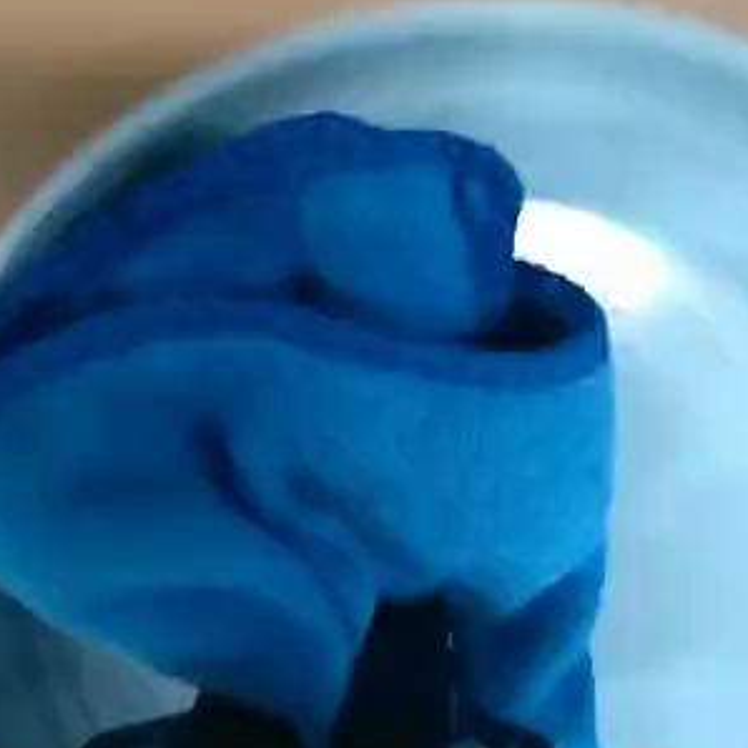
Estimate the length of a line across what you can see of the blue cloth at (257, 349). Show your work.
Real size ≈ 8.0 cm
Edge pixels: (224, 691), (280, 125)
Apparent size = √((280 - 224)² + (691 - 125)²) = 569 px
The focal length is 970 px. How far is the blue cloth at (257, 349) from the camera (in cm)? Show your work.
Distance = focal length · real size / apparent size = 970 · 8.0 / 569 = 13.6 cm
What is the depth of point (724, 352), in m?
0.166
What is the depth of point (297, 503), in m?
0.136
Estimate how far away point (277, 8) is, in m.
0.159
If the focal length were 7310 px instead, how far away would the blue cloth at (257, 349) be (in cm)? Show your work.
Distance = focal length · real size / apparent size = 7310 · 8.0 / 569 = 102.8 cm
